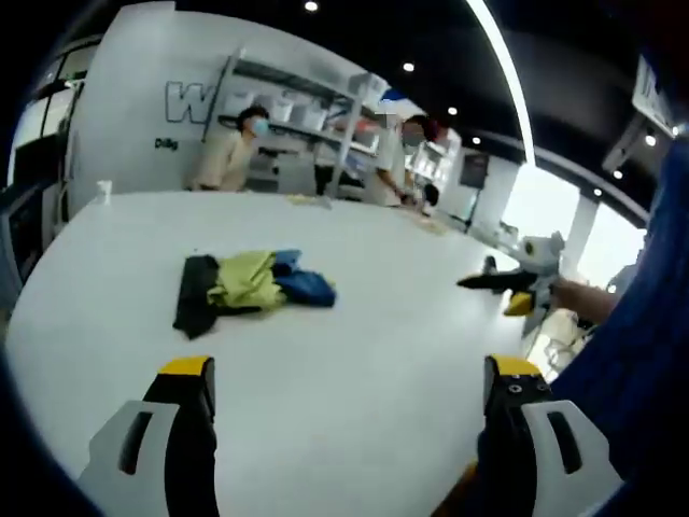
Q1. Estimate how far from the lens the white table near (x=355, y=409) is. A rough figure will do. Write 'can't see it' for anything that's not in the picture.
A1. 23 centimetres

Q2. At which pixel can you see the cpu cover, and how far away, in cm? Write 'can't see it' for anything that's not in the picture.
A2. can't see it

